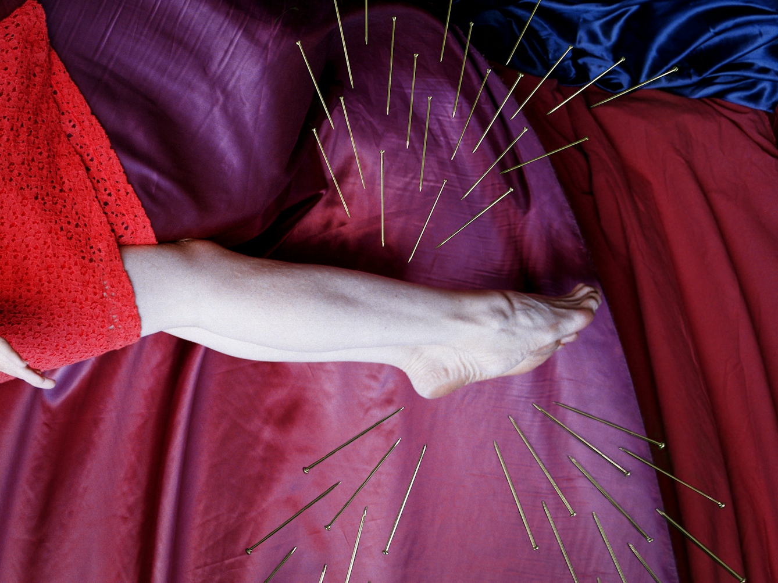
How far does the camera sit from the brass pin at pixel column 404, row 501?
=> Approx. 923 millimeters.
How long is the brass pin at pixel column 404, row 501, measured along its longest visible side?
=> Approx. 127 millimeters.
